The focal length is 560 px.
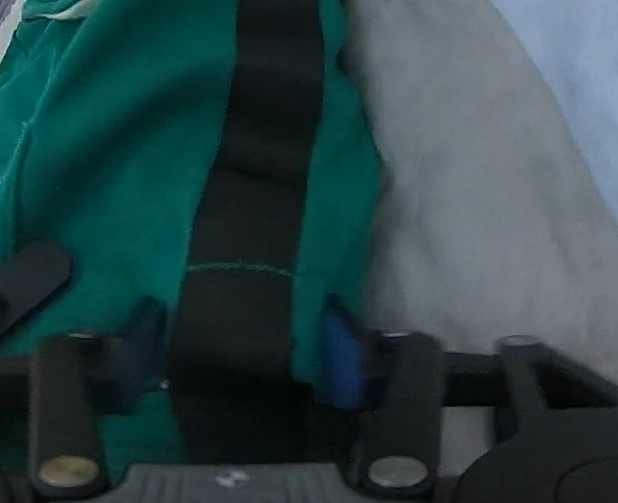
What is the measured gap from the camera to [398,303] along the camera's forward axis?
177 mm

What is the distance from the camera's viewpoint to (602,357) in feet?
0.418

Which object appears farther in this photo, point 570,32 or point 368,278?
point 368,278

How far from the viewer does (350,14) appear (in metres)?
0.225

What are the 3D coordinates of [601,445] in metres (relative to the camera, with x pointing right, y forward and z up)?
(0.038, 0.063, -0.026)

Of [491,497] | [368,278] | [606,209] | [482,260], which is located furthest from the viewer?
[368,278]

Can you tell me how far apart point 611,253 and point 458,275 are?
0.157 feet

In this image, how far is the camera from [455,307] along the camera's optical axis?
0.162 m

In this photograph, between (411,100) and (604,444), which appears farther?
(411,100)

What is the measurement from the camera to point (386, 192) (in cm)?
19.1

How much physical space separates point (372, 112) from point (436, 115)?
2.9 centimetres

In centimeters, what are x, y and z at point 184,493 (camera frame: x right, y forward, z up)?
(-1.3, 5.7, -2.7)

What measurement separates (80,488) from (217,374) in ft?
0.225

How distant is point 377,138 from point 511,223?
0.064 metres

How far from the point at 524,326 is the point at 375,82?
11.0cm

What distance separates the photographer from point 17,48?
52.1 centimetres

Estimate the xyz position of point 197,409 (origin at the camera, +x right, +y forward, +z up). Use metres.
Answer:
(-0.025, 0.126, -0.037)

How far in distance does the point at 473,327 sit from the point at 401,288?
3.0 centimetres

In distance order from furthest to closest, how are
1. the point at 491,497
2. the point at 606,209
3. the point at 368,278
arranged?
the point at 368,278 > the point at 606,209 > the point at 491,497

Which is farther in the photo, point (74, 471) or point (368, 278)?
point (368, 278)

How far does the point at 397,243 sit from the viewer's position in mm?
182

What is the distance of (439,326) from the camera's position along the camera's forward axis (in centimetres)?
16.4

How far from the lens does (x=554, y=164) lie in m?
0.148
